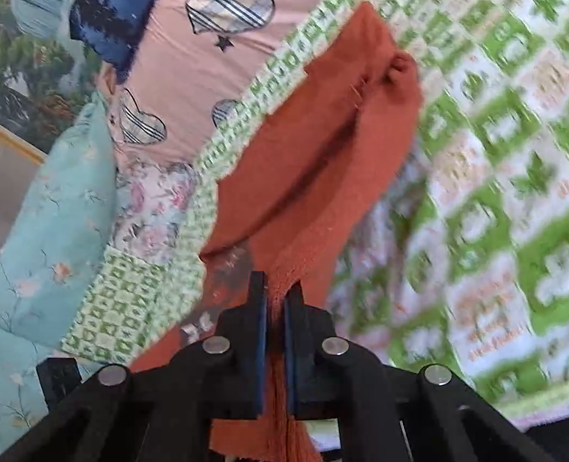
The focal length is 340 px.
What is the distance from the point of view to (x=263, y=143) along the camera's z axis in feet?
2.018

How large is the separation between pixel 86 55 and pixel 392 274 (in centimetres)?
128.6

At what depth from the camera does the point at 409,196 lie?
0.715 ft

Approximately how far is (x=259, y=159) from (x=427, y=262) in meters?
0.459

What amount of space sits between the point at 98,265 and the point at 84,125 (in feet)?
1.692

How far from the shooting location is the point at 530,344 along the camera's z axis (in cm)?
11.3

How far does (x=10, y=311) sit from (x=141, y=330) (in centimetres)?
40.2

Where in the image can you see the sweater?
(328,140)

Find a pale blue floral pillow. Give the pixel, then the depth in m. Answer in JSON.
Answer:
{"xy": [46, 216], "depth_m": 0.829}

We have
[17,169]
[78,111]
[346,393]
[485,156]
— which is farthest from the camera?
[17,169]

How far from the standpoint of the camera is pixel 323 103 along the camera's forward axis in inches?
19.00

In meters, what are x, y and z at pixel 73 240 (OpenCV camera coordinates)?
(-0.615, 0.040, 0.848)

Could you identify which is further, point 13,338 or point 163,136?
point 163,136

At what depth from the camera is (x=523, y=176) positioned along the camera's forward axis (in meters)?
0.140

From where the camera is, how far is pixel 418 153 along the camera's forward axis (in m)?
0.227

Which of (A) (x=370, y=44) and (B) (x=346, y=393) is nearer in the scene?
(B) (x=346, y=393)

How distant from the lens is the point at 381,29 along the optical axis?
356 millimetres

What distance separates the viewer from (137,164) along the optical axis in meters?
1.038

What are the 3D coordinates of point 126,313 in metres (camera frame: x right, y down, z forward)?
(-0.427, 0.234, 0.832)
